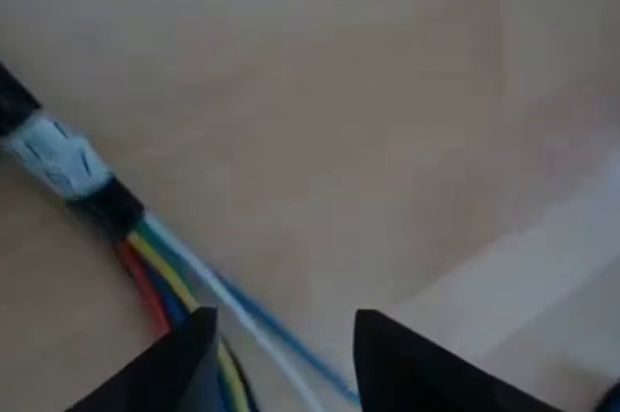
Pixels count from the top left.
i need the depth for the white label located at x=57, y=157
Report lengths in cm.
roughly 9.9 cm

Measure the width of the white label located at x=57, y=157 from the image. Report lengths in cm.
roughly 1.1 cm

